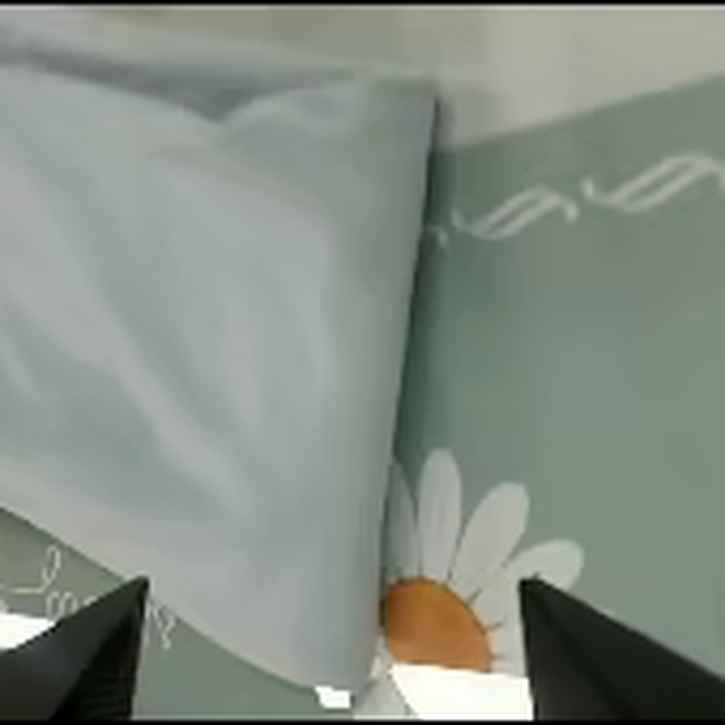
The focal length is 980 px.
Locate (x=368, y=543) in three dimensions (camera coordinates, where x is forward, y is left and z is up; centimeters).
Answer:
(28.7, -0.2, -5.4)

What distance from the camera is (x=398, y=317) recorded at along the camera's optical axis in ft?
0.842

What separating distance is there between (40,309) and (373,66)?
17.0 cm

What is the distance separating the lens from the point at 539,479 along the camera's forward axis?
24.9cm

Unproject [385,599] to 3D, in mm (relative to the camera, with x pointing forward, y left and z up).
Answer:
(297, -7, -73)

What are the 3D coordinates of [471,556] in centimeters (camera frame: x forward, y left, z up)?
(26.9, -3.0, -5.4)

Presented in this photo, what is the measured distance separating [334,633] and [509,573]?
0.221ft

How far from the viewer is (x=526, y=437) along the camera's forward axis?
0.818ft

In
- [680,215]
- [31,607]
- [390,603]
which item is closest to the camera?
[680,215]

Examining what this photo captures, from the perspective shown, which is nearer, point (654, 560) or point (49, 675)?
point (49, 675)

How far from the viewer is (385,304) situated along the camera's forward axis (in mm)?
256

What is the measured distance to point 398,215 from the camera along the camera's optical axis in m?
0.248

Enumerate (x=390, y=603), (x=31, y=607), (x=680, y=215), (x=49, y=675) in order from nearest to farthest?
1. (x=49, y=675)
2. (x=680, y=215)
3. (x=390, y=603)
4. (x=31, y=607)

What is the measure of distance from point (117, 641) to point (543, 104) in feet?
0.494

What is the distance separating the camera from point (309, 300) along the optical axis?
0.268 meters

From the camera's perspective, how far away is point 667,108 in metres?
0.212

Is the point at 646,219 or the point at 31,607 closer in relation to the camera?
the point at 646,219

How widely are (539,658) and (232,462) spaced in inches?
5.87

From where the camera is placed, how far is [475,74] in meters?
0.239

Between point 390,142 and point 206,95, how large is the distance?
0.069 metres

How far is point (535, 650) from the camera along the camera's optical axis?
18.4 cm

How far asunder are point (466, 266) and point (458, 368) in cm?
2.7
